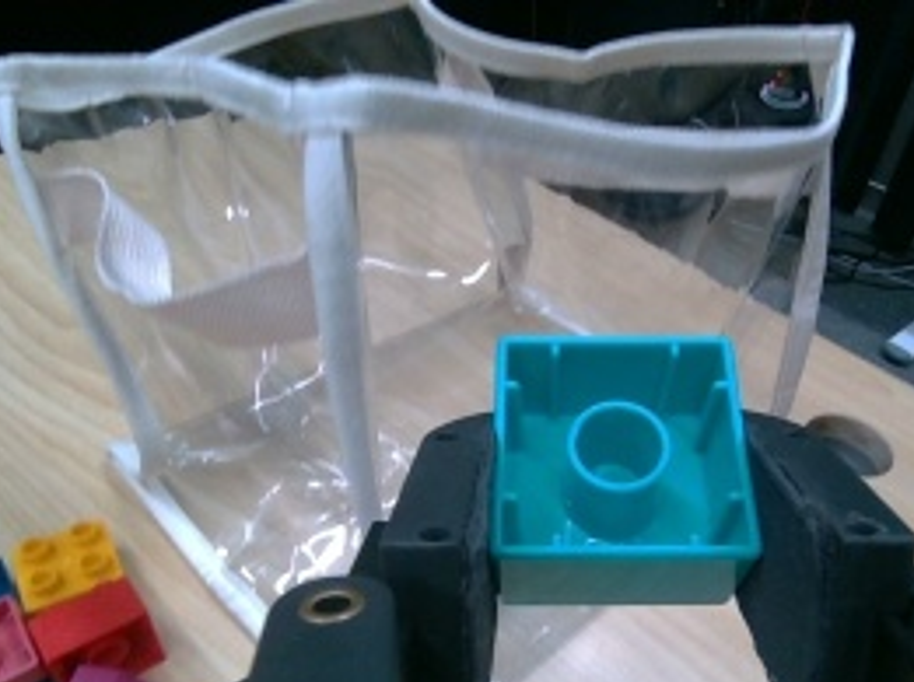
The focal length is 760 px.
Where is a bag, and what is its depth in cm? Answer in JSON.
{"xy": [215, 190], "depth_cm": 25.0}
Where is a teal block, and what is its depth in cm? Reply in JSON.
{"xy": [621, 498], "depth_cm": 9.2}
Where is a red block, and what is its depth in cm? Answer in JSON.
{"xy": [92, 631], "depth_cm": 24.5}
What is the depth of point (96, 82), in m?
0.24
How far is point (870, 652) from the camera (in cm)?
7.4
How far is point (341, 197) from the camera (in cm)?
16.4
